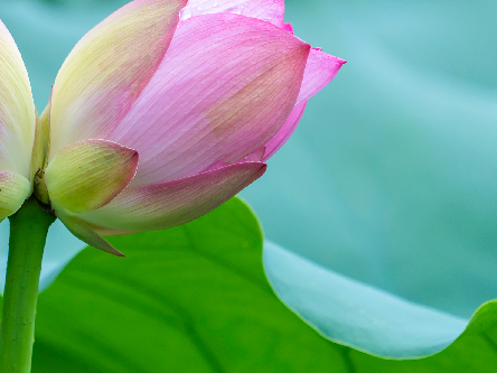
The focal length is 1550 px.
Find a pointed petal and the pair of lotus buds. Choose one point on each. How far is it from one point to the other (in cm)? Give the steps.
Pointed petal: pixel (213, 95), depth ≈ 47.8 cm
Pair of lotus buds: pixel (100, 111), depth ≈ 48.5 cm
Difference in the image plane ≈ 3.5 cm
Depth difference = 48.5 − 47.8 = 0.7 cm
Total distance = √(difference in the image plane² + depth difference²) = √(3.5² + 0.7²) = 3.6 cm
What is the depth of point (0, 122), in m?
0.482
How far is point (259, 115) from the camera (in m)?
0.481
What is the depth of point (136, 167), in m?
0.478
